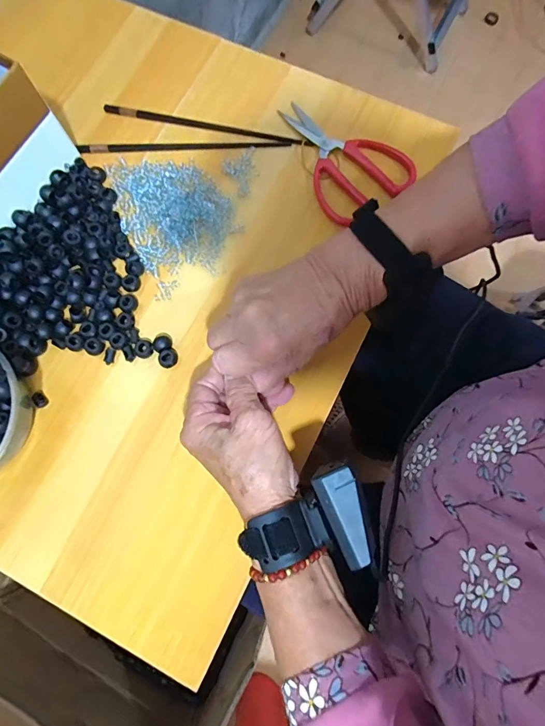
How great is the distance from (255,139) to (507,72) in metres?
1.115

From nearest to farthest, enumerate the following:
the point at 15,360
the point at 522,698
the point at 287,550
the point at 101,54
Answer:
the point at 522,698, the point at 287,550, the point at 15,360, the point at 101,54

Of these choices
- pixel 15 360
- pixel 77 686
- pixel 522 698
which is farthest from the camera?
pixel 77 686

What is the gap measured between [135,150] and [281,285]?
0.269m

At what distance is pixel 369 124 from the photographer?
1.499ft

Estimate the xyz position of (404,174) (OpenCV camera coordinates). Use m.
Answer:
(0.140, -0.201, 0.423)

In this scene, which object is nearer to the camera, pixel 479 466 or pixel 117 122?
pixel 479 466

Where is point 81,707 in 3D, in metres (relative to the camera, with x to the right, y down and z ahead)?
(-0.269, 0.485, 0.560)

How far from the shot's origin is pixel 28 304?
1.253 ft

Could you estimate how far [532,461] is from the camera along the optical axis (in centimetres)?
25.1

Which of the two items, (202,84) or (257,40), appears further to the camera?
(257,40)

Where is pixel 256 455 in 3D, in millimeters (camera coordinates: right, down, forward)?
(-11, 65, 278)

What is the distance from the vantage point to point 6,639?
59.6 cm

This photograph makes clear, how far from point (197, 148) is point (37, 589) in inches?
17.94

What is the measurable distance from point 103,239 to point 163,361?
0.145 metres

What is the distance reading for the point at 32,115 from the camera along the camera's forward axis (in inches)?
14.49

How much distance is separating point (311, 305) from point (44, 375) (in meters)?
0.274

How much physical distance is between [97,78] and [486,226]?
488 millimetres

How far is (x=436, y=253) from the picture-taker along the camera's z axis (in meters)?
0.285

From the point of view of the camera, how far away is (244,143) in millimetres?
436

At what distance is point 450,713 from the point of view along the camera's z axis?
236 mm

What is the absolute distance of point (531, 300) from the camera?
897 millimetres

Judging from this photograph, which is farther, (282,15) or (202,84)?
(282,15)
